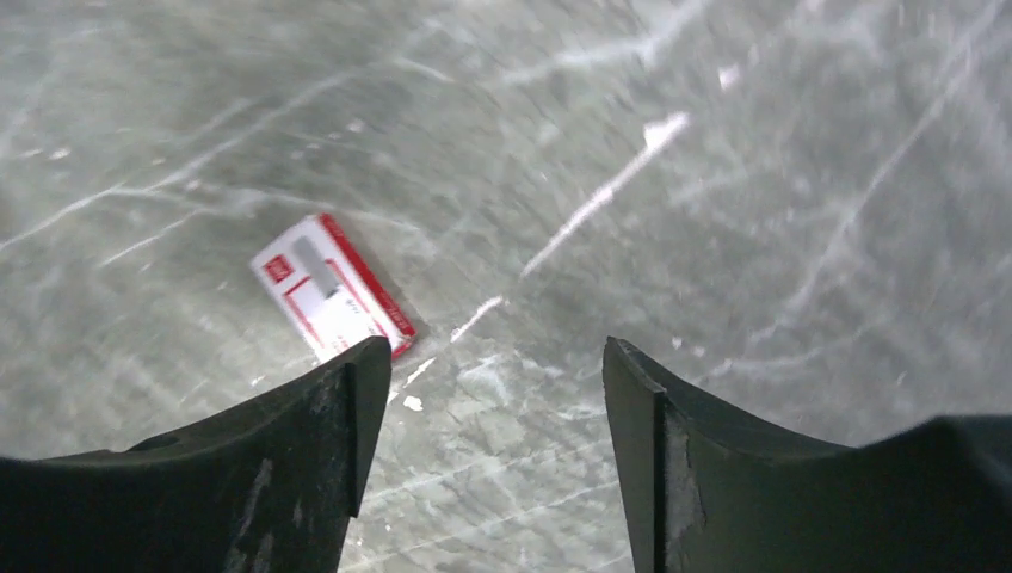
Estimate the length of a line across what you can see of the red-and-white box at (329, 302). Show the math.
Actual size ≈ 3.9 cm
Endpoints: (297, 326), (371, 272)
Size in pixels = sqrt((371 - 297)^2 + (326 - 272)^2) = 92 px
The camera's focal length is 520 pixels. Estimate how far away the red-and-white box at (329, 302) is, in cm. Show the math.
Distance = focal length * actual size / size in pixels = 520 * 3.9 / 92 = 22.0 cm
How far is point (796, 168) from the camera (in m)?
0.223
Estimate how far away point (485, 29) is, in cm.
23.0
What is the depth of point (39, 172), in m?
0.245
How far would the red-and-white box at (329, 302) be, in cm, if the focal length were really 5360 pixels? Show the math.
Distance = focal length * actual size / size in pixels = 5360 * 3.9 / 92 = 227.2 cm
